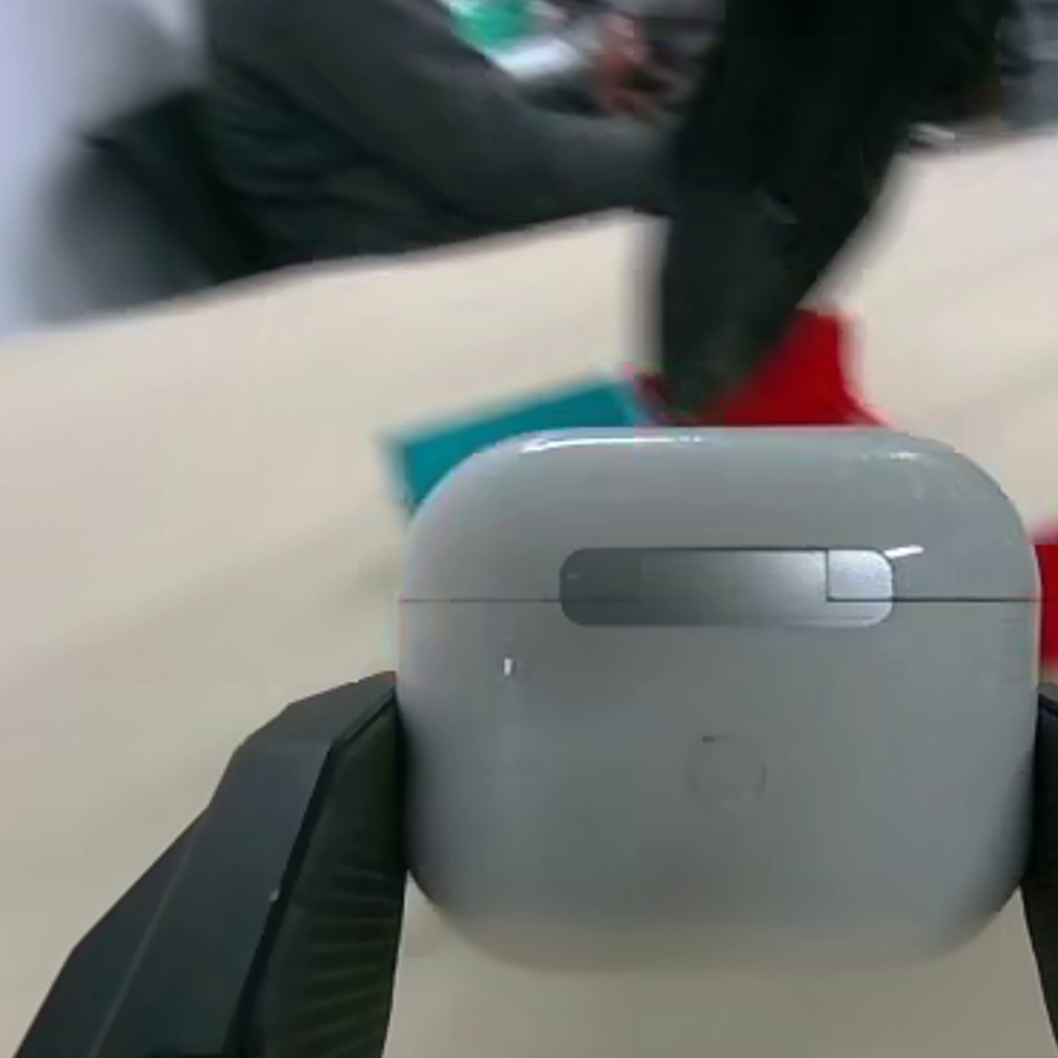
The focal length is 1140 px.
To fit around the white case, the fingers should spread 5.1 centimeters.
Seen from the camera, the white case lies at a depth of 8.9 centimeters.
